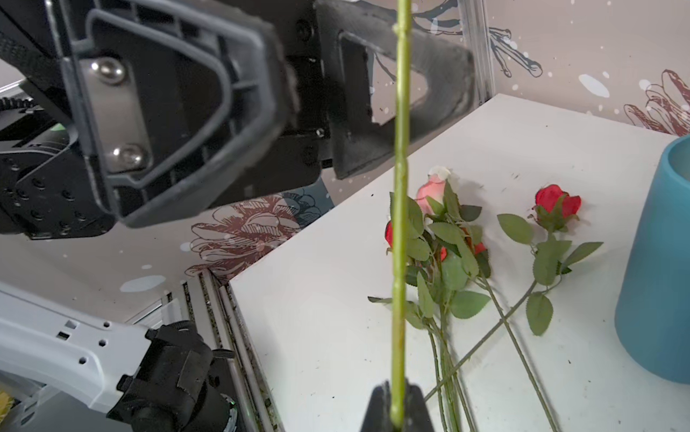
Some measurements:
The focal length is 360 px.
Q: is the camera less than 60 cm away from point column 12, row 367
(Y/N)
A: Y
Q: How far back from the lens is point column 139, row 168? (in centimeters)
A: ~11.2 cm
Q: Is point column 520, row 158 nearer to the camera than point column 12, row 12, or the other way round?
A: point column 12, row 12
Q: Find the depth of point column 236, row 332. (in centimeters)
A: ~61.2 cm
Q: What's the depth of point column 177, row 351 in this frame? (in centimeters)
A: ~41.6 cm
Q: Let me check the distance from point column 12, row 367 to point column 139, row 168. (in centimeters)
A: ~35.5 cm
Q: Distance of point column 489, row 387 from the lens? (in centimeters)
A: ~38.3 cm
